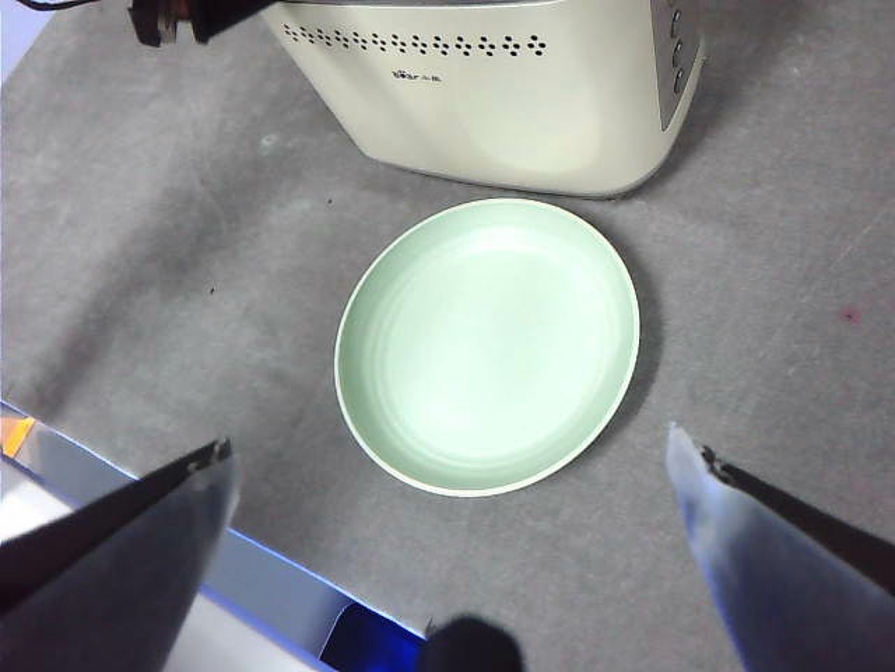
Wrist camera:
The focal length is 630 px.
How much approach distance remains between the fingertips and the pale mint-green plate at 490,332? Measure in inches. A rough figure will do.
11 inches
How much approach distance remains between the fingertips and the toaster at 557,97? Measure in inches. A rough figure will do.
9 inches
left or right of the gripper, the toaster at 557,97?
right
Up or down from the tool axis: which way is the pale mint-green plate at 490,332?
down
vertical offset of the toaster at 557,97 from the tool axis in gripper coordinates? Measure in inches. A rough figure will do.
up: 3 inches
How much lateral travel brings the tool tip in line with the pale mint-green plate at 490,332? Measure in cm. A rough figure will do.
right: 2 centimeters
